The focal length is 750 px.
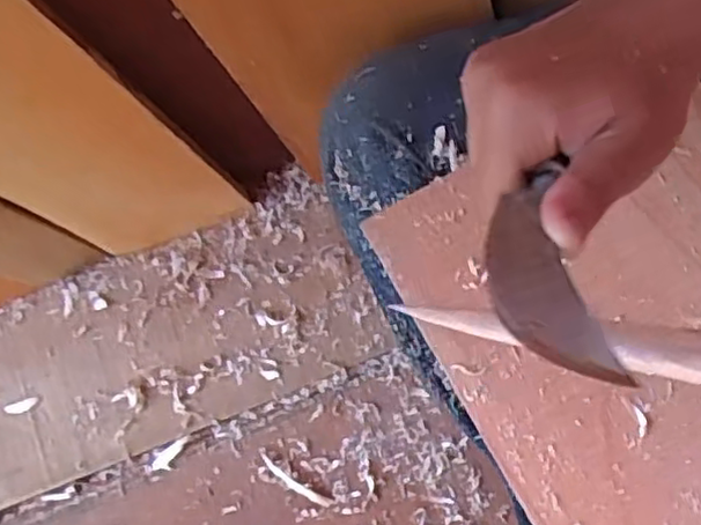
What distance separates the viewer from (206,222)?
0.659 m

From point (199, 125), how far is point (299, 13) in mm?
132

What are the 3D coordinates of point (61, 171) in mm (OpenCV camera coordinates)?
(-170, -56, 534)

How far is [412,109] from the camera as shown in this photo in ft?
1.407

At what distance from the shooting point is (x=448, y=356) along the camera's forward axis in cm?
37.5

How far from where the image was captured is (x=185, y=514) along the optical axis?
2.036 ft

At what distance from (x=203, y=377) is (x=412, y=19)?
32.7cm

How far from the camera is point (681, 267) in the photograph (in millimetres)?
358

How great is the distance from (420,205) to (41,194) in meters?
0.277

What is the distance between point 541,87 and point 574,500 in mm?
201

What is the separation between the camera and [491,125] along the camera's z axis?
253 mm

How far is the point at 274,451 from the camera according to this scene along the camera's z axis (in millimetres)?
613

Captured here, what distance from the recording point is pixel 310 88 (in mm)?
520

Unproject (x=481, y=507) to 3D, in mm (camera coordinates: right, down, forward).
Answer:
(104, 188, 565)

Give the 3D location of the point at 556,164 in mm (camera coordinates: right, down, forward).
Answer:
(74, -34, 257)

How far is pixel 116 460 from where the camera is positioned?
641mm

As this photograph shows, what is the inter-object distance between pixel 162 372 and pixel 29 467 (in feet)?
0.394

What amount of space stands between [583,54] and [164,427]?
48.5 cm
